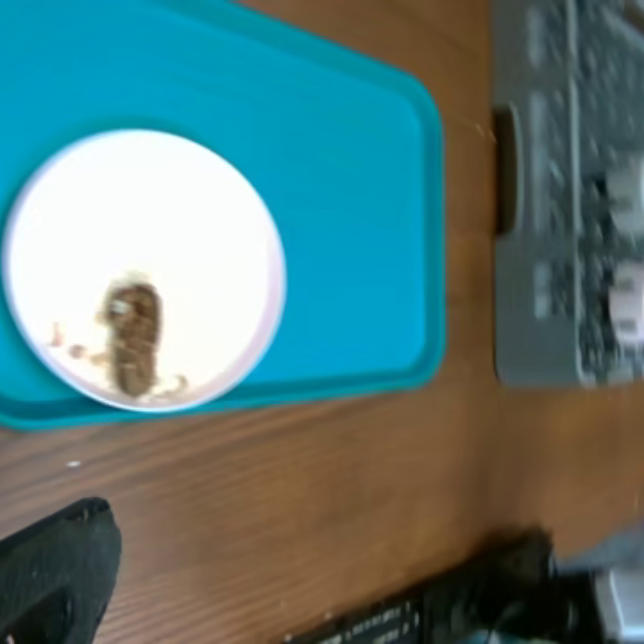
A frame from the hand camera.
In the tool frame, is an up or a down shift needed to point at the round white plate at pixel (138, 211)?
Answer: down
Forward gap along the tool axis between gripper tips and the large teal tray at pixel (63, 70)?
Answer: 12.8 inches
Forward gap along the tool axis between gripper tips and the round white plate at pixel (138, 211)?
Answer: 12.2 inches
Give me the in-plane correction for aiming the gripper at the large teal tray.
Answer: left 8.3 inches; up 2.2 inches
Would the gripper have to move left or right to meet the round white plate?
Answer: left
